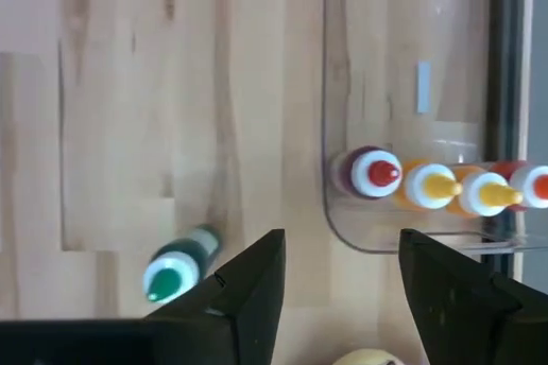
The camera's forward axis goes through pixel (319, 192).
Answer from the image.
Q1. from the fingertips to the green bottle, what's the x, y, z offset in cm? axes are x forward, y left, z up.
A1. 9.2, 8.8, -2.2

